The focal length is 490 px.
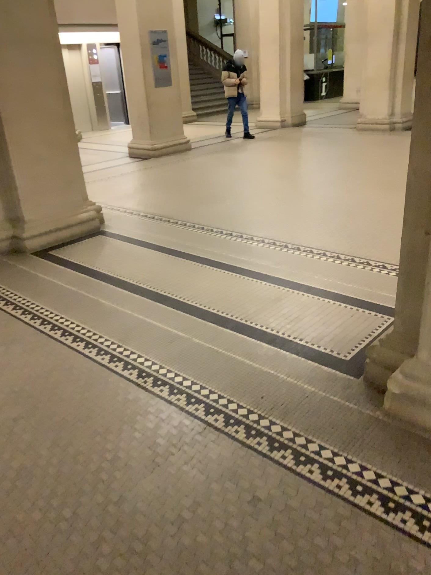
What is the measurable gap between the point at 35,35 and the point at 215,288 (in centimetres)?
273

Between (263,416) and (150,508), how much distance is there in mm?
663

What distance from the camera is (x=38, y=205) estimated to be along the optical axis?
4.63 meters

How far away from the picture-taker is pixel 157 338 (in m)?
2.95

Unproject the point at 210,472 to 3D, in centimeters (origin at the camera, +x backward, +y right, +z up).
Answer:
(-195, -2, -73)

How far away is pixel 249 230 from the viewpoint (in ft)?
15.2

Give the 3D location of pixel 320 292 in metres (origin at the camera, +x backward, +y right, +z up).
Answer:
(-3.36, 0.72, -0.04)

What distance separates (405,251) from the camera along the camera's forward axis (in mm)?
2147

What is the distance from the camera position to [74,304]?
344 cm

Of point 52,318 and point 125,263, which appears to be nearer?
point 52,318

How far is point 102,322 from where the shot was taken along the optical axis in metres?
3.17

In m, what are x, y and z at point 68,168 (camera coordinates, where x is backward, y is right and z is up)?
(-4.73, -1.43, 1.15)

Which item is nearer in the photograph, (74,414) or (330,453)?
(330,453)

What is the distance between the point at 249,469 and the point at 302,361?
2.70ft

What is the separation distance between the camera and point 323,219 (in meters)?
4.79

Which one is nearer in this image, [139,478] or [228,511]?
[228,511]

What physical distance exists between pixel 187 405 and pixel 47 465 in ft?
2.19

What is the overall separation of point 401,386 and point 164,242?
9.29 ft

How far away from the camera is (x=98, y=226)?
4970 mm

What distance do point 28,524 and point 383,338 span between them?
1.71 metres

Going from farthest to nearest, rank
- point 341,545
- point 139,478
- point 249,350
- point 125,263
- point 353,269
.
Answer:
point 125,263
point 353,269
point 249,350
point 139,478
point 341,545

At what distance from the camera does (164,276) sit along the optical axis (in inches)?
150

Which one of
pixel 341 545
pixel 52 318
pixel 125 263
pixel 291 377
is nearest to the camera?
pixel 341 545
